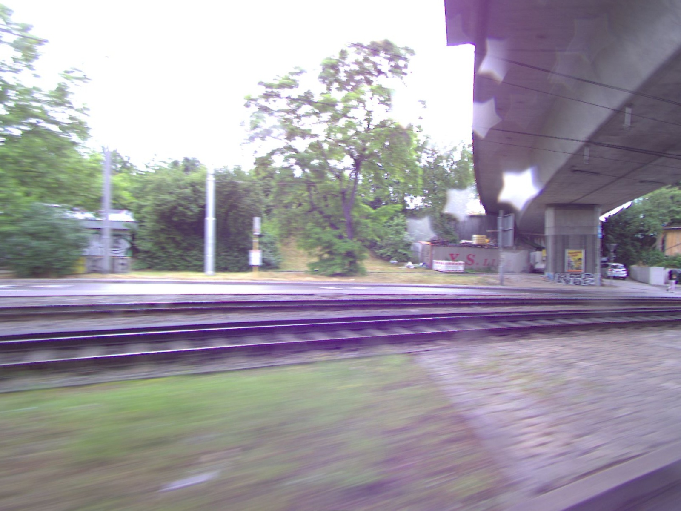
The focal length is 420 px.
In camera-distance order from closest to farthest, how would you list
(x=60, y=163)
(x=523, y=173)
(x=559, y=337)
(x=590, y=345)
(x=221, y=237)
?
1. (x=590, y=345)
2. (x=559, y=337)
3. (x=60, y=163)
4. (x=523, y=173)
5. (x=221, y=237)

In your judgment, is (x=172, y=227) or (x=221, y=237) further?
(x=221, y=237)

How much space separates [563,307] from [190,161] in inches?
1729

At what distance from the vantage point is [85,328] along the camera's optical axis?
742 centimetres

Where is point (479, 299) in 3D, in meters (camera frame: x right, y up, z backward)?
(4.60, -1.42, -13.83)

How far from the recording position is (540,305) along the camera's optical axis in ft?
41.4

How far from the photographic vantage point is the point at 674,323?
9.73m

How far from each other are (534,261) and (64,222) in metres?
45.4

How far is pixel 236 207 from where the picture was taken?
3442 cm

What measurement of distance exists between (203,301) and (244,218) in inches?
899

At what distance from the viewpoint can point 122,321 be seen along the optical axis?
798cm

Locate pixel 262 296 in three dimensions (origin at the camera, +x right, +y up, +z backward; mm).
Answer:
(-2520, -1257, -13484)

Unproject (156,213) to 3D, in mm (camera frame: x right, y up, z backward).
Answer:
(-15026, 3275, -34384)

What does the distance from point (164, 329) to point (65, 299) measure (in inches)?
231

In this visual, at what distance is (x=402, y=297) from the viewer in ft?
47.7

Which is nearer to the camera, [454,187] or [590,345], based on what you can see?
[590,345]

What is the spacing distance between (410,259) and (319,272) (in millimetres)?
22008

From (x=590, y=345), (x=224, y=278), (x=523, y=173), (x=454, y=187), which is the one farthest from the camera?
(x=454, y=187)

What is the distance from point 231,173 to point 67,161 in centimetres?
1102

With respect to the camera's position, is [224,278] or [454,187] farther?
[454,187]

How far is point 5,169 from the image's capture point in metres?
19.8

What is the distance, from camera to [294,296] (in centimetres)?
1317

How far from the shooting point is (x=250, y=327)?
8110 millimetres
